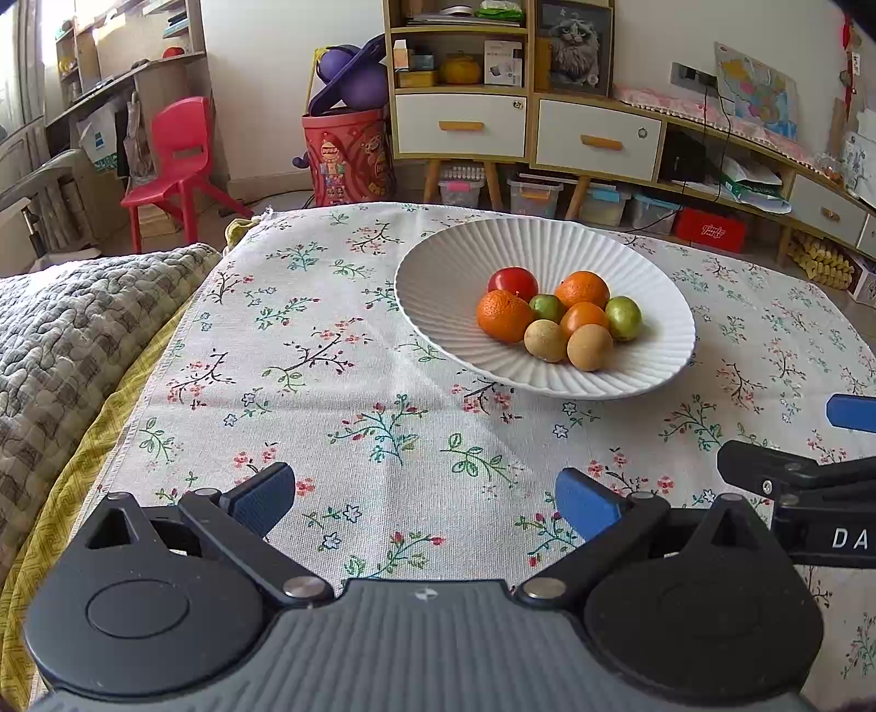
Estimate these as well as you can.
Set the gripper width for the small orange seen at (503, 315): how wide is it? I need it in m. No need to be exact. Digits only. 0.03
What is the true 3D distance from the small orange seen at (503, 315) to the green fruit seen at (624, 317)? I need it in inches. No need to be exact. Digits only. 3
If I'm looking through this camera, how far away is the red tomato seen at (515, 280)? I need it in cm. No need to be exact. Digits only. 28
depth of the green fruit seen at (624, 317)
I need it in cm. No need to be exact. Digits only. 24
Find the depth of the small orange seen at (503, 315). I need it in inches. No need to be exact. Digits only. 10
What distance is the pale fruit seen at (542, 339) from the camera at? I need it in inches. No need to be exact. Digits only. 9
